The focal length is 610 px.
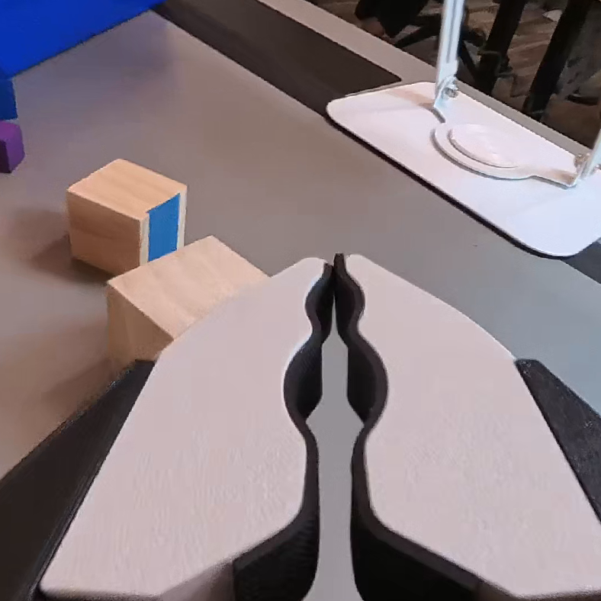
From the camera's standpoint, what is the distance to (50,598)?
0.065 meters

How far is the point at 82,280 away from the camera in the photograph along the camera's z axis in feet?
0.973

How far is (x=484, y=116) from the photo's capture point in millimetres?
534

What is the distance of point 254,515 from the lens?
7.2 centimetres

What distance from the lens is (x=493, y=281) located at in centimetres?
35.7

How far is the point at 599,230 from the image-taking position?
0.418 metres

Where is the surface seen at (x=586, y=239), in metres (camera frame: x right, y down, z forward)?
(0.195, -0.041, 0.406)

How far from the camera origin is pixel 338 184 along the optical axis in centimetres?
40.8

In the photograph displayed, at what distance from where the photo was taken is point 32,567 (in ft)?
0.223

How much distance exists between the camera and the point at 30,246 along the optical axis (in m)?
0.308

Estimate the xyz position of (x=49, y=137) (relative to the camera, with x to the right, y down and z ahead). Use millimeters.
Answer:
(-152, -99, 386)
